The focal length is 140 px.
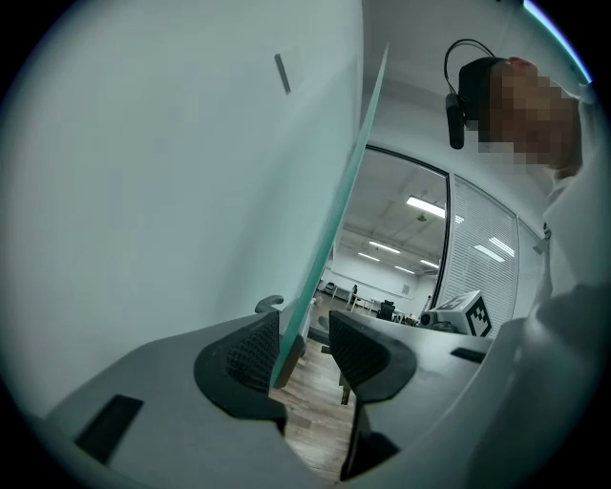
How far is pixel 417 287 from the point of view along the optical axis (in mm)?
4269

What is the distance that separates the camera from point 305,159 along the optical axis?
395 mm

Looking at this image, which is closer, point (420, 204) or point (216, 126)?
point (216, 126)

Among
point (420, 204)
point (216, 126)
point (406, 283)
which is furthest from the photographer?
point (406, 283)

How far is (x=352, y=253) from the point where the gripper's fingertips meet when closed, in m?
5.152

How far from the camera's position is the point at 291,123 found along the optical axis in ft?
0.868

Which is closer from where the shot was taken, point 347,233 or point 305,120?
point 305,120

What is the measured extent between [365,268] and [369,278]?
378 mm

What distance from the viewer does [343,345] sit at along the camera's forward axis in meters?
0.075

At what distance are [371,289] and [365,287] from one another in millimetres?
247

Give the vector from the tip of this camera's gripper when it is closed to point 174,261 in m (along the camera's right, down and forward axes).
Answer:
(-0.166, -0.032, 0.030)

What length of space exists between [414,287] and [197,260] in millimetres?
5993

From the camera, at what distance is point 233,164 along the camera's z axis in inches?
7.21

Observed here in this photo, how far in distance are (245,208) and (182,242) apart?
0.402ft

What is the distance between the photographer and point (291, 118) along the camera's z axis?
0.846 feet

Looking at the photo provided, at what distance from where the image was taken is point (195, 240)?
0.546ft

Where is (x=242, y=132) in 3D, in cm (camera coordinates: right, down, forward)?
(-9.1, -16.3, 16.9)

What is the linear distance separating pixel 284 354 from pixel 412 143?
1.758 metres

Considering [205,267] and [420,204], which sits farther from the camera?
[420,204]

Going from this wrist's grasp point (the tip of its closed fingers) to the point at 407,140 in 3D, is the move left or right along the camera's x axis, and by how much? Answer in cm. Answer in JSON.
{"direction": "right", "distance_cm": 98.3}

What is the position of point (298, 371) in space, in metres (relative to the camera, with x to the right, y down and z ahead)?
(-0.068, 1.393, 1.278)

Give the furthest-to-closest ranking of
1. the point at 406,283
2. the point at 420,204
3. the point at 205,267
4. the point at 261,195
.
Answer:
the point at 406,283 > the point at 420,204 > the point at 261,195 > the point at 205,267

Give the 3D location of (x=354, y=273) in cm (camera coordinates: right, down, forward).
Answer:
(176.3, 104.3, 486.7)

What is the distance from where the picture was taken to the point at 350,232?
5021mm

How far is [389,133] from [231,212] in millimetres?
1665

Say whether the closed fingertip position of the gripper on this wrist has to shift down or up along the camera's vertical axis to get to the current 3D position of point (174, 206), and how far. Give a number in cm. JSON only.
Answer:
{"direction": "up", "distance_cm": 9.4}

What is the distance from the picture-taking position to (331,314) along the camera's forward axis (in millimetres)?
86
